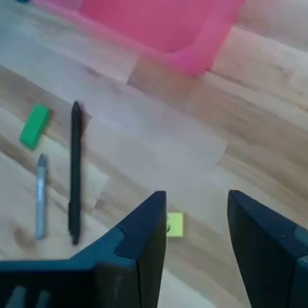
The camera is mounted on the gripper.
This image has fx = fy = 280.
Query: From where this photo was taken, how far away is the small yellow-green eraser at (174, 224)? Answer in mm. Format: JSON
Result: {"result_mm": 246}
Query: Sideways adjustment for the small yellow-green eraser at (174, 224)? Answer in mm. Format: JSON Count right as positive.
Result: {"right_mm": -10}
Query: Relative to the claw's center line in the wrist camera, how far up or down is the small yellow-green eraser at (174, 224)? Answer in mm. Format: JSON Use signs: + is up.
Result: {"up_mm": -89}
